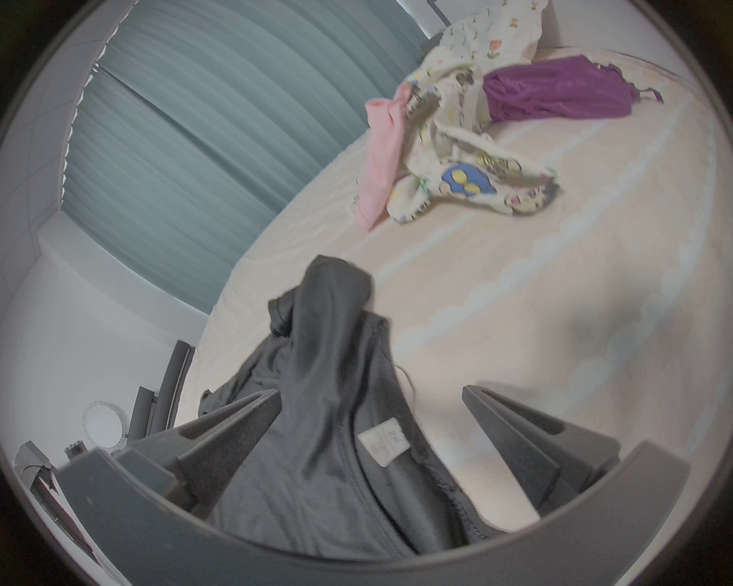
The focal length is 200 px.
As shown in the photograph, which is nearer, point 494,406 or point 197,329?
point 494,406

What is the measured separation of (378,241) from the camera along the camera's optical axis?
0.231 metres

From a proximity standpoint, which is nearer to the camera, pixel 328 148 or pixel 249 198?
pixel 328 148

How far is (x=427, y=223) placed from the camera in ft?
0.632

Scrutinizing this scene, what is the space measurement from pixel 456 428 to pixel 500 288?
90 millimetres

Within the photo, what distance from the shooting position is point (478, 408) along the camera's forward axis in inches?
2.91

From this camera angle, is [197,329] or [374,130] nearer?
[374,130]

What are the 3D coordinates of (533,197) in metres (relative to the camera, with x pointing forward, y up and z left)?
(0.112, 0.072, -0.127)

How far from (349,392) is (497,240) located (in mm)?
160

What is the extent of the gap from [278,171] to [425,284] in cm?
150.8

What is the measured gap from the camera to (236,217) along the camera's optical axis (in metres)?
1.373

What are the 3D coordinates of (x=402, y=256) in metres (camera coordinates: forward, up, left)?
(0.191, 0.037, -0.036)

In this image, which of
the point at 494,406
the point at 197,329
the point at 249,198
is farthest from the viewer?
the point at 197,329

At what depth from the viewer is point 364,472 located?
0.099 metres

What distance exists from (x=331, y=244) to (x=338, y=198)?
0.608 ft

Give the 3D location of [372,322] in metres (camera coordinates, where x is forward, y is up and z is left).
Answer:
(0.163, -0.024, -0.005)

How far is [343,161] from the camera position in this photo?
2.278 feet

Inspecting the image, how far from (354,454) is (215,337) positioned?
73.8 cm

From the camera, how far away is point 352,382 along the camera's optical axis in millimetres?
139

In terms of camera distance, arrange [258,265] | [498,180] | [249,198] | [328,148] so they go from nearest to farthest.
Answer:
[498,180]
[258,265]
[328,148]
[249,198]

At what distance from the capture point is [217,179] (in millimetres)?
1125

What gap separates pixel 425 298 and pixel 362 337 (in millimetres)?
59

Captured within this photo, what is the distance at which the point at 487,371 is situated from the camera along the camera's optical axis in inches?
3.79
